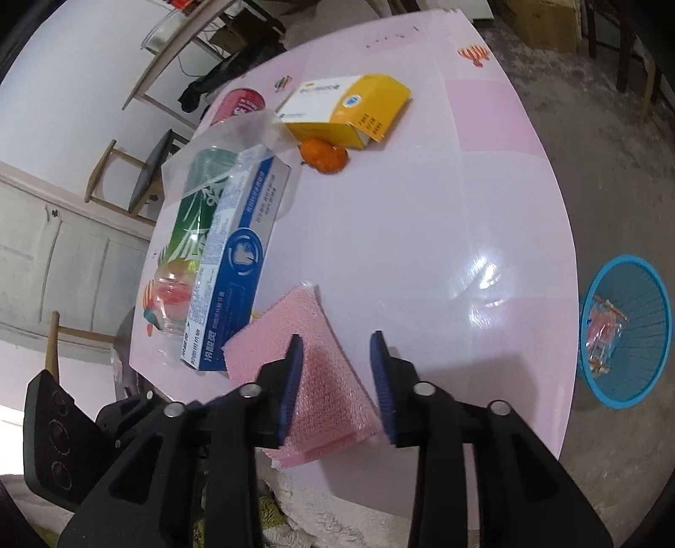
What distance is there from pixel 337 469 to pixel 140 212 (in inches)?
58.59

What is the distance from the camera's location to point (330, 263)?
19.0 cm

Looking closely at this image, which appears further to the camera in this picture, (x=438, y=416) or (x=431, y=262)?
(x=431, y=262)

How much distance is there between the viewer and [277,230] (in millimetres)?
229

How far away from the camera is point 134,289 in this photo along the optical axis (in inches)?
55.71

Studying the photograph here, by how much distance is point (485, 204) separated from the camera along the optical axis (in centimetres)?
14.1

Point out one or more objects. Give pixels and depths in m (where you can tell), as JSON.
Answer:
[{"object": "blue trash basket", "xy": [625, 333]}, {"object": "pink table", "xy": [485, 177], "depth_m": 0.144}]

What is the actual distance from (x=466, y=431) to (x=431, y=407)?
0.015m

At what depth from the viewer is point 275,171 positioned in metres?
0.224

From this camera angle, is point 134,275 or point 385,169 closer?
point 385,169

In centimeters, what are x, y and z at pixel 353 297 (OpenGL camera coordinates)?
(1.3, -1.3, -17.3)

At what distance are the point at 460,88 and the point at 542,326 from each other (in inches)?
8.17

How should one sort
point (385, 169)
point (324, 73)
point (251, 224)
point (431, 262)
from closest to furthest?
point (431, 262) < point (385, 169) < point (251, 224) < point (324, 73)

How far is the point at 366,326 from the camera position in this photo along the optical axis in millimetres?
163

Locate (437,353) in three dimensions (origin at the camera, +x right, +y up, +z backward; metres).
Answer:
(0.059, -0.043, -0.136)

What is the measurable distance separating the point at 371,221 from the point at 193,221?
0.524 ft

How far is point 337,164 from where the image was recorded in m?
0.207

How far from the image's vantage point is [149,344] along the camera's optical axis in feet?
1.074
